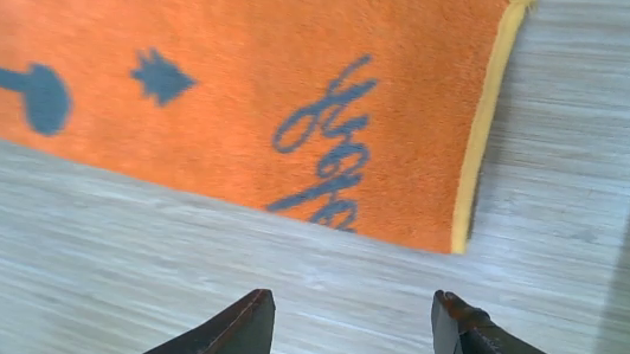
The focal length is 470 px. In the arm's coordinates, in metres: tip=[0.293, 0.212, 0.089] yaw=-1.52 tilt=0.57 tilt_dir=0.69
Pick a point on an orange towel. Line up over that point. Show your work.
Orange towel: pixel (316, 90)
Going straight down, the gripper lands at: (412, 218)
Gap right in the image: about -0.047 m
Gap up in the image: about 0.054 m
Image right, in the arm's axes = (cos(yaw), sin(yaw)) = (cos(-1.52), sin(-1.52)) = (0.051, -0.999)
Image up, in the arm's axes = (-sin(yaw), cos(yaw)) = (0.999, 0.051)
Move = gap right * image right + gap up * image up = -0.047 * (0.051, -0.999) + 0.054 * (0.999, 0.051) = (0.052, 0.050) m
Target = tip + move = (0.293, 0.212) + (0.052, 0.050) = (0.345, 0.262) m
Distance to move = sqrt(0.052^2 + 0.050^2) = 0.072 m
Lined up before the move (within 0.02 m)? 0.072 >= 0.02, so no
